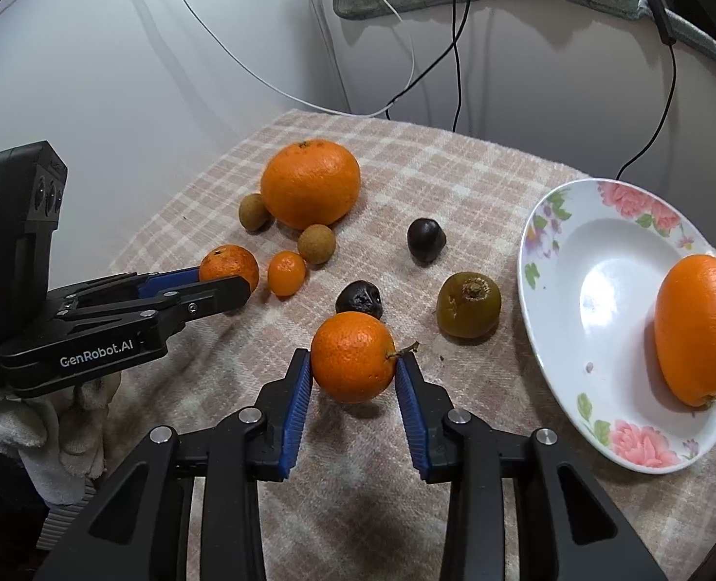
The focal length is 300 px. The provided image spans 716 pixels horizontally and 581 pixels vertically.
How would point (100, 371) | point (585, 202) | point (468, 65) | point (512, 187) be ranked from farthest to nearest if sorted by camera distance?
1. point (468, 65)
2. point (512, 187)
3. point (585, 202)
4. point (100, 371)

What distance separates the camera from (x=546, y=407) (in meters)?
0.12

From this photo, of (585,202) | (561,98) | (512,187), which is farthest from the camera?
(561,98)

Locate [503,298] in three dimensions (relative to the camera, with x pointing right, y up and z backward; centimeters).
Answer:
(8.2, -0.5, -15.4)

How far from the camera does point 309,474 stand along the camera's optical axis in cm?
12.2

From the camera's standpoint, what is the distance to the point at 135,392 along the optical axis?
0.17 meters

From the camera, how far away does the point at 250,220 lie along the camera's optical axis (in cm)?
22.1

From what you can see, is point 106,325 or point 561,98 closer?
point 106,325

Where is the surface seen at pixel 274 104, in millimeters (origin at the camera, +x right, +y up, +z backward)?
(-125, 279, -376)

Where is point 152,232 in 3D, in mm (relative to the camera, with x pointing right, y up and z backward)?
(-233, 65, -278)

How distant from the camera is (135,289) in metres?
0.16

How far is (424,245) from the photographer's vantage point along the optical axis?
0.17 meters

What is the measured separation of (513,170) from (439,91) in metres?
0.25

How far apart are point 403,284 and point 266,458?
129 millimetres

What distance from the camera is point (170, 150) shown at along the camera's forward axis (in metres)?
0.29

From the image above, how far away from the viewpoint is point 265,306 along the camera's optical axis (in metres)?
0.19

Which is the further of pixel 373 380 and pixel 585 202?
pixel 585 202

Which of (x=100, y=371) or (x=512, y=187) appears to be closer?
(x=100, y=371)

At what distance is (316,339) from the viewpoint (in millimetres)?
119

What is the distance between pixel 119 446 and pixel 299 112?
43.5 centimetres

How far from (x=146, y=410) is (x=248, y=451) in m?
0.15

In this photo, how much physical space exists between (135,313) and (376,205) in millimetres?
175

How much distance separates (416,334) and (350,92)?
48.6 cm
